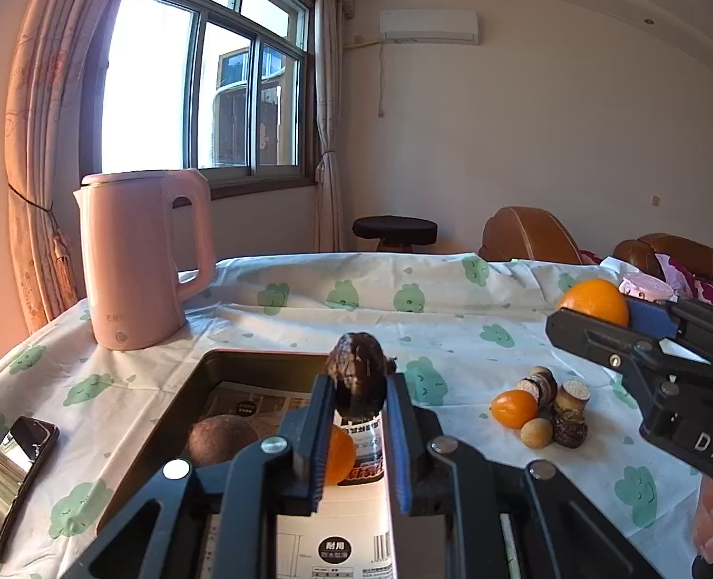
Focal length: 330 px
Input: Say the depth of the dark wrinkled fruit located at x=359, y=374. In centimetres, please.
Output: 11.5 cm
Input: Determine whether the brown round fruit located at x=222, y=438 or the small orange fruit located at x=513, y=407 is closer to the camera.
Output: The brown round fruit
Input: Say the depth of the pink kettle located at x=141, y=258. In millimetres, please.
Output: 319 mm
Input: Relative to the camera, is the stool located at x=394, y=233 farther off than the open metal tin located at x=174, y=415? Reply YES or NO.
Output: YES
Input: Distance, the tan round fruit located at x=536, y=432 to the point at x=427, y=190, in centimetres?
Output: 247.1 cm
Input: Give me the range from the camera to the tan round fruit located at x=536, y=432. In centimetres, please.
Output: 20.1 cm
